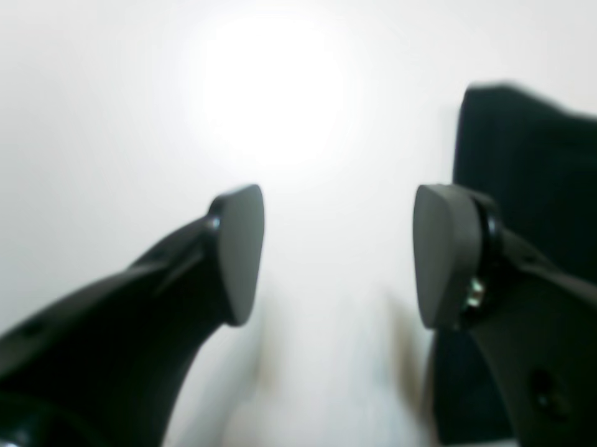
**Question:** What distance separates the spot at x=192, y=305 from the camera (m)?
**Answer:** Estimated at 0.081 meters.

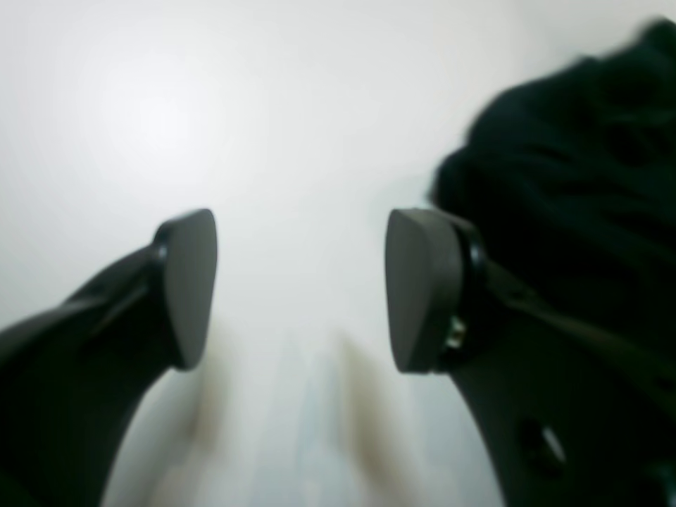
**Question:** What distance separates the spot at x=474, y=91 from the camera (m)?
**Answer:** Estimated at 0.226 meters.

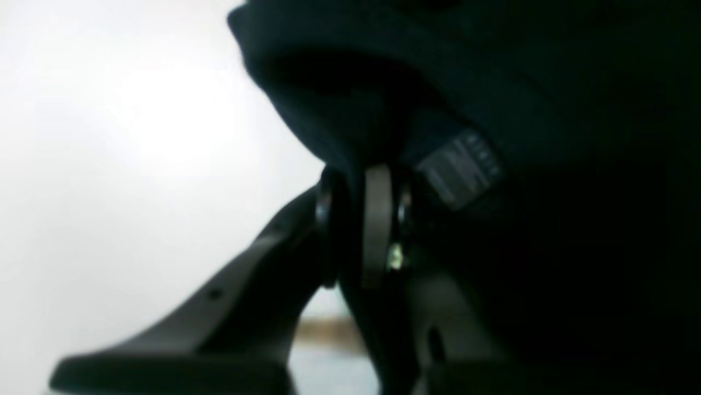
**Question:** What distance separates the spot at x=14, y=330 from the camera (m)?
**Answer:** Estimated at 0.121 meters.

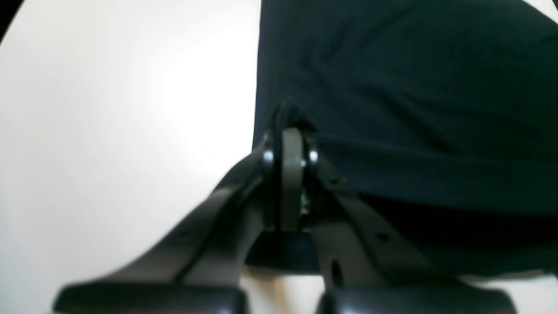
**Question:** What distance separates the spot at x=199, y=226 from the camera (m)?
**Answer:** Estimated at 0.064 meters.

